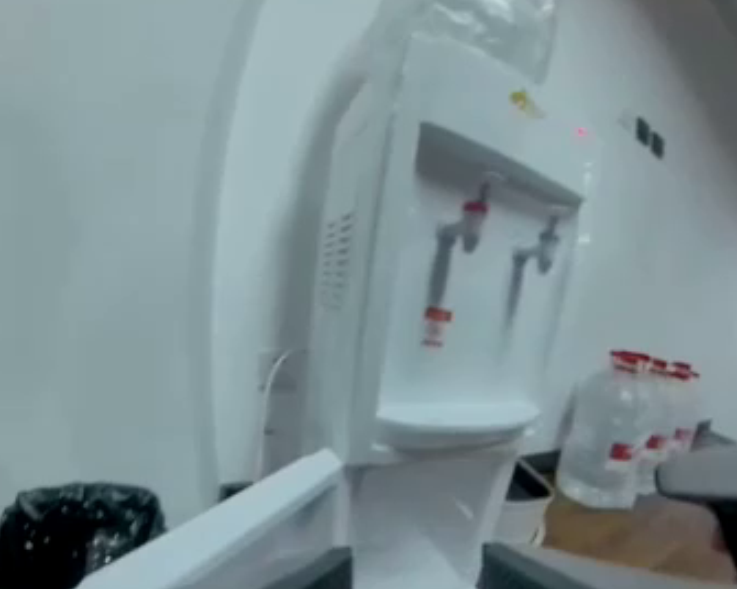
Does this frame include the dispenser?

yes

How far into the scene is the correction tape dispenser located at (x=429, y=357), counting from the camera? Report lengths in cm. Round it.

not in view

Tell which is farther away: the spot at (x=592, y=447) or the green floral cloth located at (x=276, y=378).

not in view

Less than 20 cm from the camera: is that where the spot at (x=177, y=429) is?

no

how far between the spot at (x=456, y=543) and the spot at (x=575, y=361)
Report lengths in cm. Round it.

80 cm

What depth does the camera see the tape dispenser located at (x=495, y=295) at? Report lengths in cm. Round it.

not in frame

